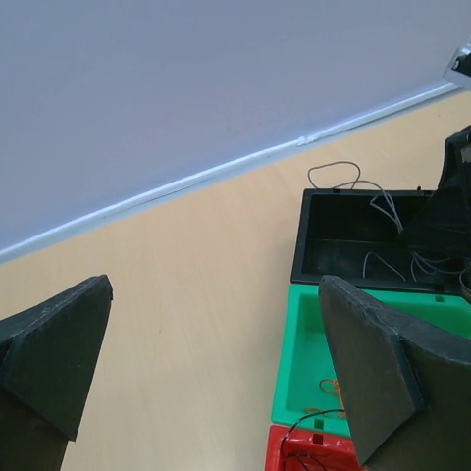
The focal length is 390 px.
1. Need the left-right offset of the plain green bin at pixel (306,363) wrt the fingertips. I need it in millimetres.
right 80
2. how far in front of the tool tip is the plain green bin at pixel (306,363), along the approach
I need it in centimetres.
5.8
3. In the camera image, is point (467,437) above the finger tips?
no
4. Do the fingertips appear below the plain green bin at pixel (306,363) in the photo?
no
